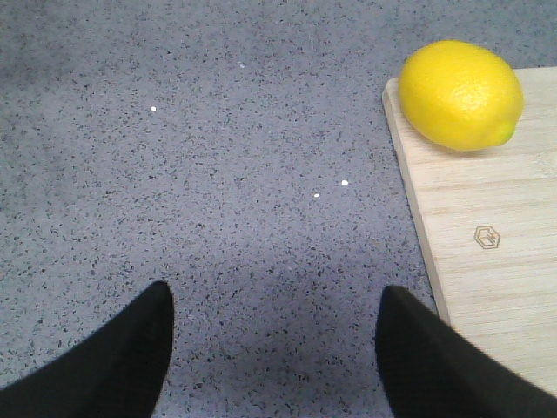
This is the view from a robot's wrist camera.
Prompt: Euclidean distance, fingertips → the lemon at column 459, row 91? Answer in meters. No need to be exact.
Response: 0.21 m

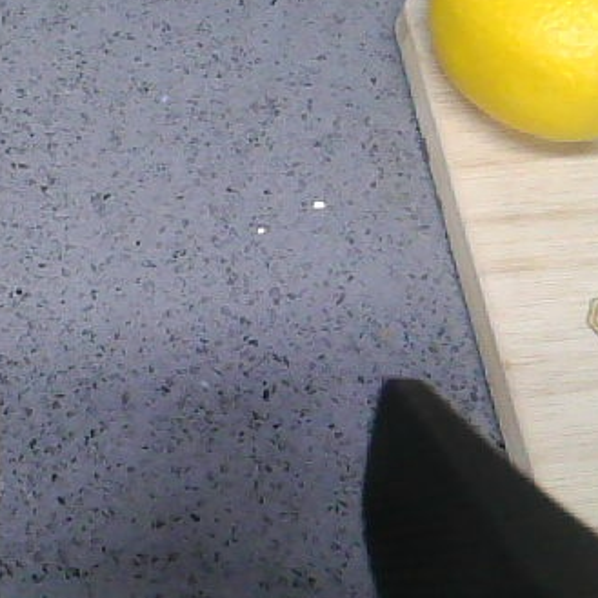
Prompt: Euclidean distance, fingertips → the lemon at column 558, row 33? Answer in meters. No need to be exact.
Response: 0.21 m

